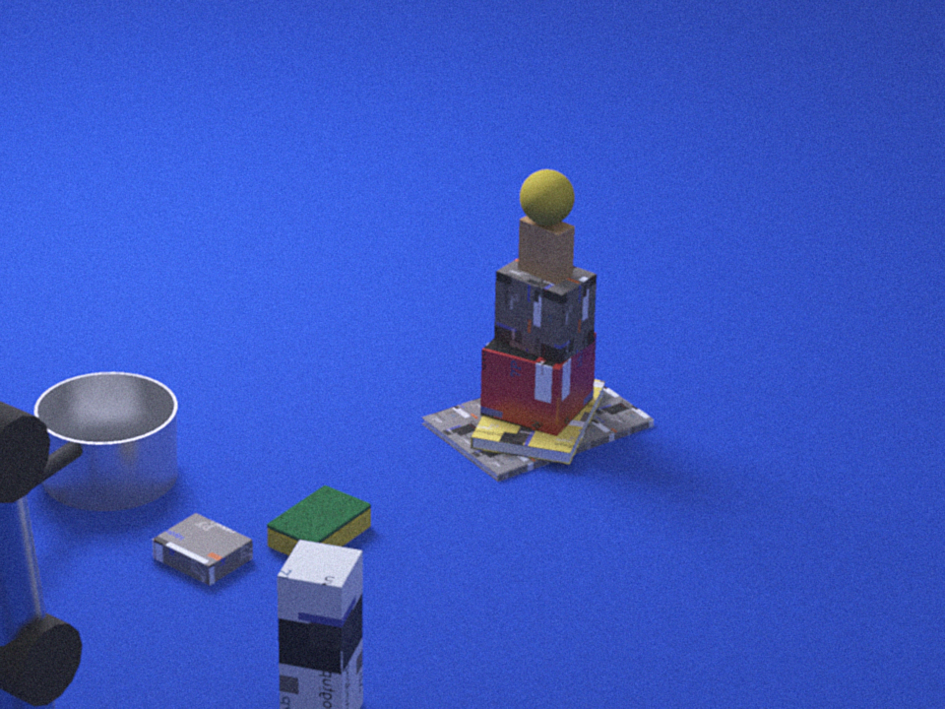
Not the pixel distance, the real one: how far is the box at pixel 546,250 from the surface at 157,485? 55 centimetres
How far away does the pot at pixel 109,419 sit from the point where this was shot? 346 centimetres
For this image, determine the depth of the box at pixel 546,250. 338 centimetres
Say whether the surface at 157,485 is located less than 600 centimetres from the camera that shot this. yes
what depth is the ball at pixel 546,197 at 333 centimetres
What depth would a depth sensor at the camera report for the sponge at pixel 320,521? 327 centimetres
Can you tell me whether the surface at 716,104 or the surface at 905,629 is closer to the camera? the surface at 905,629
